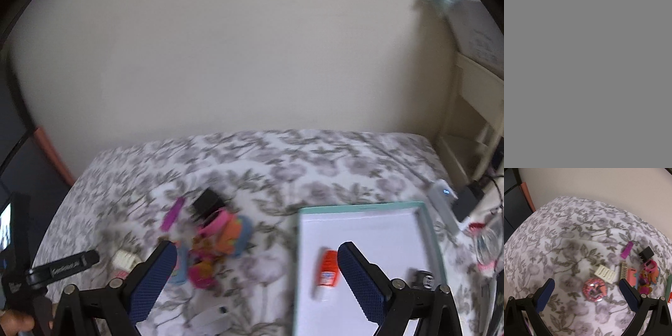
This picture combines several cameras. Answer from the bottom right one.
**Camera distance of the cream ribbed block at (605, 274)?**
7.3 in

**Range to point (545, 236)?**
12.4 in

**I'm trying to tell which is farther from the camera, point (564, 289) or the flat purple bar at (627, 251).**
The flat purple bar at (627, 251)

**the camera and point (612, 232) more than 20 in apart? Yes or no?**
No

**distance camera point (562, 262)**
9.9 in

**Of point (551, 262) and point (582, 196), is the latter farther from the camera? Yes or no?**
Yes

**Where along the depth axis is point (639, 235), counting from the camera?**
11.6 in

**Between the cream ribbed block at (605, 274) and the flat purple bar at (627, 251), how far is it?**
5.1 in

